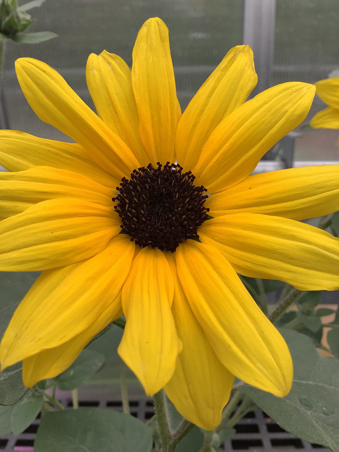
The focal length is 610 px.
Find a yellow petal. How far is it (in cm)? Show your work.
Position in the image: (196, 368)
Edges: (172, 254), (208, 429)
Apparent size = √((208 − 172)² + (429 − 254)²) = 179 px
Real size ≈ 5.9 cm
Depth = focal length × real size / apparent size = 610 × 5.9 / 179 = 20.1 cm
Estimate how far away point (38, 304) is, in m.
0.21
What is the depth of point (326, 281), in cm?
20.7
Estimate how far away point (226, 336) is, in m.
0.20
